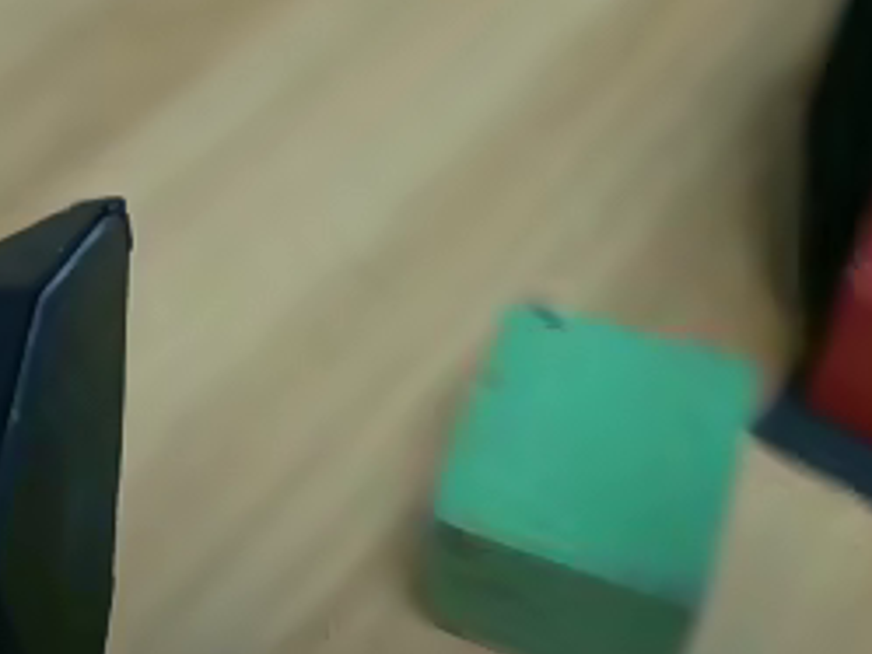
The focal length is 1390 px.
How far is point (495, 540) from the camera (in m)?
0.199
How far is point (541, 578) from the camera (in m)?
0.202
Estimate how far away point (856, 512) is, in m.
0.240
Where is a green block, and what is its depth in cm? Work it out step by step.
Position in the image: (597, 445)
Endpoints: (450, 460), (720, 533)
Span in pixels = √((720 − 450)² + (533 − 460)²) = 280 px
Actual span ≈ 4.0 cm
Distance from the camera = focal length × actual span / span in pixels = 1390 × 4.0 / 280 = 19.9 cm
